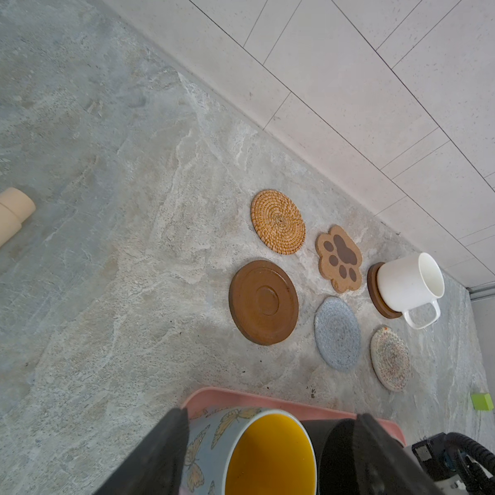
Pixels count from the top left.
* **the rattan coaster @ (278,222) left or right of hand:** Right
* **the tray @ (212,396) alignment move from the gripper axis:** Left: 6.2 centimeters and down: 16.8 centimeters
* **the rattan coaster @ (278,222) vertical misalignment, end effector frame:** Down: 5.9 centimeters
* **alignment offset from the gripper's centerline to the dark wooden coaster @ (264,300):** Left: 0.7 centimeters and down: 12.8 centimeters
